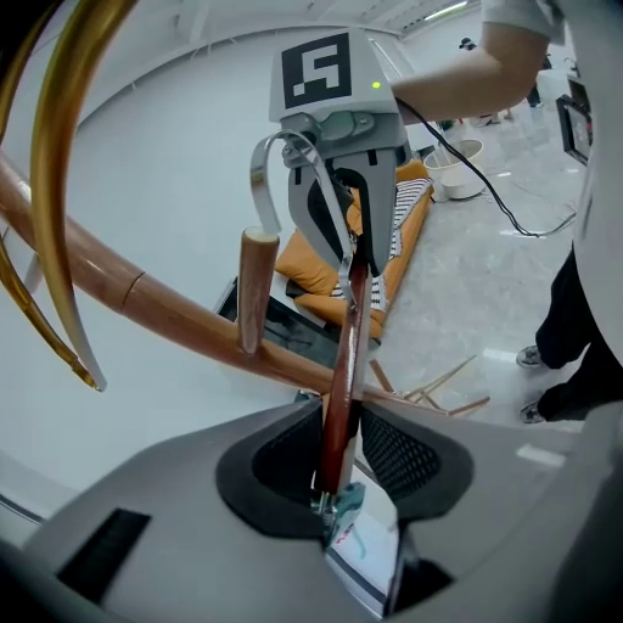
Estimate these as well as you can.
Do you know how wide the stand peg is?
0.016 m
How far into the scene is the stand peg, counting from the camera?
0.084 m
